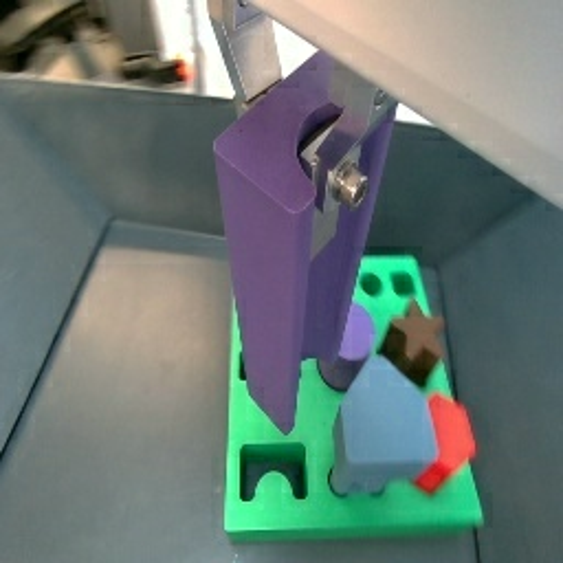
Input: Tell me the distance from the viewpoint to the spot at (100, 148). (in cm) Format: JSON
Output: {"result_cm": 46.8}
Input: Tell me the distance from the viewpoint to the spot at (60, 467). (in cm) Format: JSON
Output: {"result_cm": 36.3}
Input: Tell me the distance from the viewpoint to the spot at (304, 78). (in cm) Format: JSON
Output: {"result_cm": 13.0}
Input: Tell me the distance from the viewpoint to the spot at (148, 311). (in cm) Format: JSON
Output: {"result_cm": 45.4}
Input: Tell me the distance from the viewpoint to the spot at (284, 297). (in cm) Format: JSON
Output: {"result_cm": 13.9}
